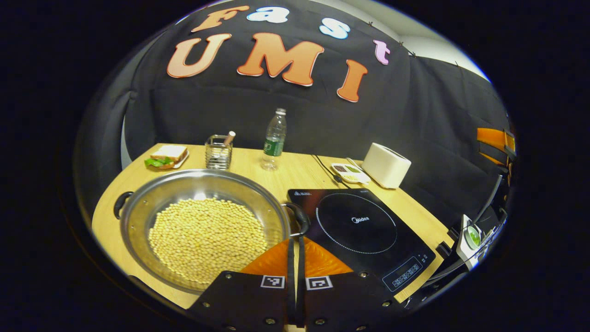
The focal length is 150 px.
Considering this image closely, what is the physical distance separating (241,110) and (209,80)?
25.2cm

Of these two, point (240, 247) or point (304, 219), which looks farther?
point (304, 219)

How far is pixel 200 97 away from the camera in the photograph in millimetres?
514

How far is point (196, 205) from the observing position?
0.24m

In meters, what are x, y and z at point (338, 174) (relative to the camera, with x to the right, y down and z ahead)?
(0.180, 0.023, 0.586)

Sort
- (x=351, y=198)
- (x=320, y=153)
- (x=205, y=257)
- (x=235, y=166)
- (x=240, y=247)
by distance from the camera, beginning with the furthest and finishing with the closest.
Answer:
(x=320, y=153)
(x=235, y=166)
(x=351, y=198)
(x=240, y=247)
(x=205, y=257)

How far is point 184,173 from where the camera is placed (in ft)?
0.81

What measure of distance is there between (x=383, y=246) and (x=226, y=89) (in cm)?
82.7

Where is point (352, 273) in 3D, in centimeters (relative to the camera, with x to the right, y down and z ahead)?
(3.8, 7.7, 6.7)

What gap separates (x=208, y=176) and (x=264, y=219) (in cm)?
15.8

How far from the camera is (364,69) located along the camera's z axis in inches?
23.27

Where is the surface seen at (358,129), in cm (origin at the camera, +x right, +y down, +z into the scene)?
(39.7, -28.0, 82.4)

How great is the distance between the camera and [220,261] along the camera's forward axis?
0.504 feet

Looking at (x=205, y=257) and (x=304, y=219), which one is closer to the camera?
(x=205, y=257)

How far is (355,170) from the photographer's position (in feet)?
2.07

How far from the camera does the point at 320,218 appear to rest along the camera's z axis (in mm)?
263

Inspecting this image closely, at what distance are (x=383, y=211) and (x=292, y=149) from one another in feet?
1.95

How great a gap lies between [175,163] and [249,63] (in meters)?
0.56

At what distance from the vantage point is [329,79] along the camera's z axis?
0.61m

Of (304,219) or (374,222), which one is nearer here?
(304,219)

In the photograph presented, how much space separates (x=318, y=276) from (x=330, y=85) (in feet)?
2.69

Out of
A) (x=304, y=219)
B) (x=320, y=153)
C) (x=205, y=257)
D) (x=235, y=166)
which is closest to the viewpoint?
(x=205, y=257)

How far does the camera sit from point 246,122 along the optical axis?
0.66 metres
